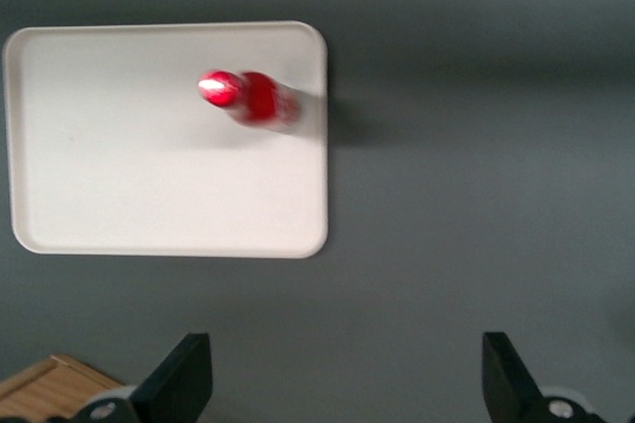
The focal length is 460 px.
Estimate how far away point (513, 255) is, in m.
0.528
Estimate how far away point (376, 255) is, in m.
0.536
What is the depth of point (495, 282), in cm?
53.1
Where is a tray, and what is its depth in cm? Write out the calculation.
Pixel: (127, 171)
Opposite edges: (7, 140), (327, 140)
Size in the image = 327 - 7 = 320 px
True size ≈ 38.8 cm
Depth = focal length · true size / size in the image = 460 · 38.8 / 320 = 55.8 cm
